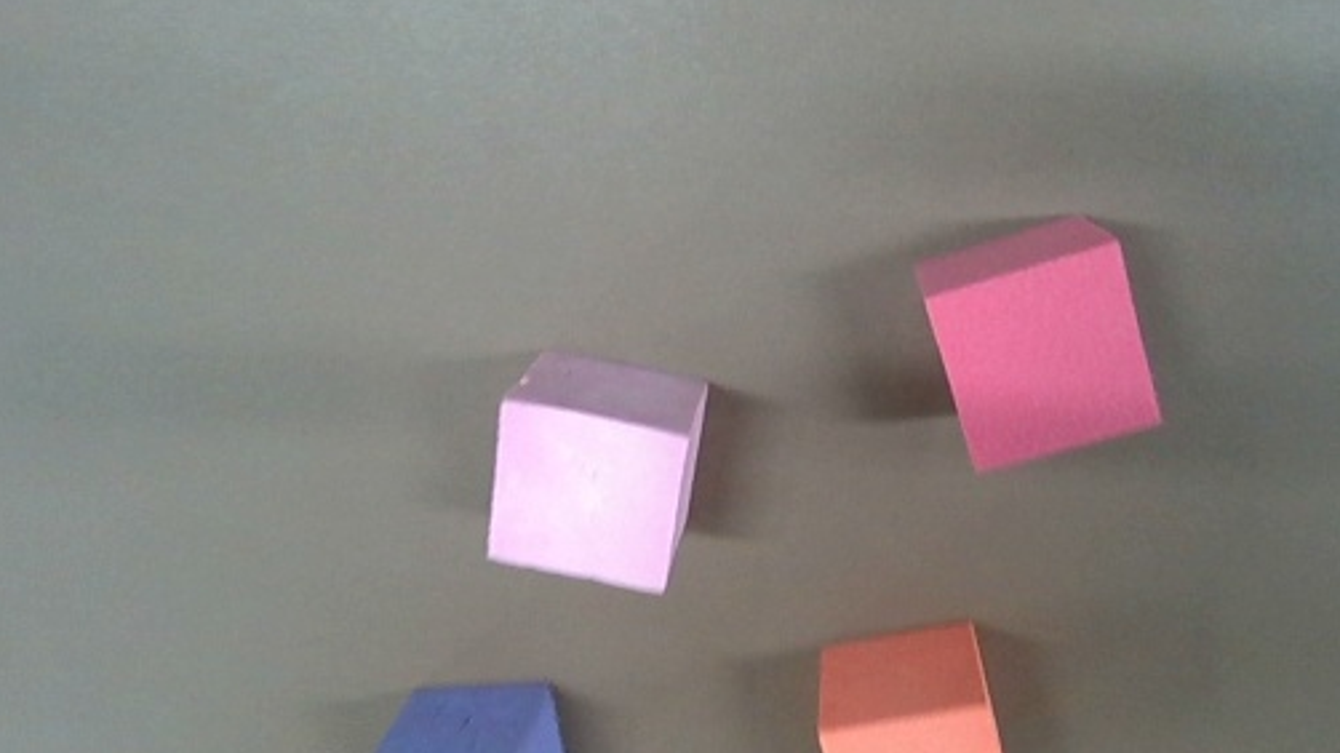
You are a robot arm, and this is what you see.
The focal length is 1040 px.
Determine the physical width of the pink block located at column 1034, row 321. Say it as you would aloud. Answer: Fifty-seven millimetres.
